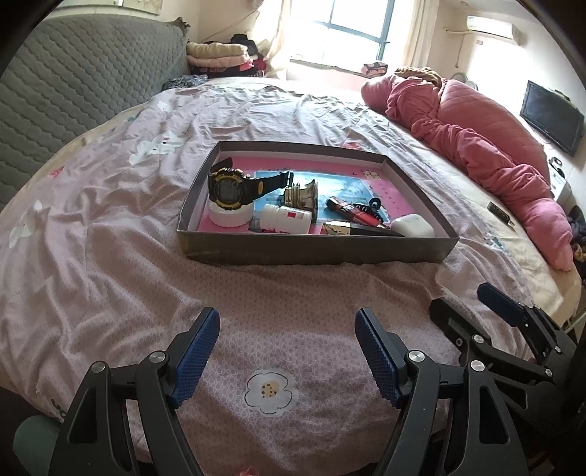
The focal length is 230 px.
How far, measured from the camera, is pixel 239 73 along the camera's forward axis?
1.39 metres

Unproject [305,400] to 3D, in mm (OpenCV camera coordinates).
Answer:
(11, 100, 128)

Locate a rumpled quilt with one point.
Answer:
[487, 147]

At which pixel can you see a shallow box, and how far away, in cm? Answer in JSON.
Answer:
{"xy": [315, 253], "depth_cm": 20.0}

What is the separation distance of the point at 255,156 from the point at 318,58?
344.1 centimetres

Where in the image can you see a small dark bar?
[500,213]

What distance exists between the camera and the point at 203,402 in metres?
0.12

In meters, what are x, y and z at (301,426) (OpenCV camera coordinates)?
(0.008, 0.116, 0.117)

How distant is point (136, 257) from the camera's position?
17.6 cm

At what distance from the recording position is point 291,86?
994mm

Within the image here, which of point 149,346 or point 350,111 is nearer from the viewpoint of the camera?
point 149,346

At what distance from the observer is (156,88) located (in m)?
0.86

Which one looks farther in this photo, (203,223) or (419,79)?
(419,79)

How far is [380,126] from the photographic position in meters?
0.61

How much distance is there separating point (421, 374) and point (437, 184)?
1.599ft

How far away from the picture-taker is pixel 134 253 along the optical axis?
0.18 m

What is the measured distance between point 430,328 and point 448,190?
375 mm

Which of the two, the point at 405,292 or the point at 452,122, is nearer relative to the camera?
the point at 405,292

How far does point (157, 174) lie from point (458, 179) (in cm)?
73.9

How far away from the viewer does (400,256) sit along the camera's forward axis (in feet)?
0.72
